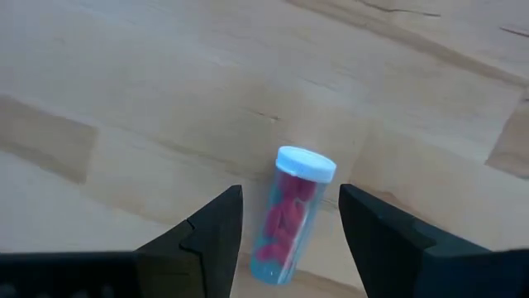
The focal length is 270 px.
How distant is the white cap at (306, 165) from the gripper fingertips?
15 mm
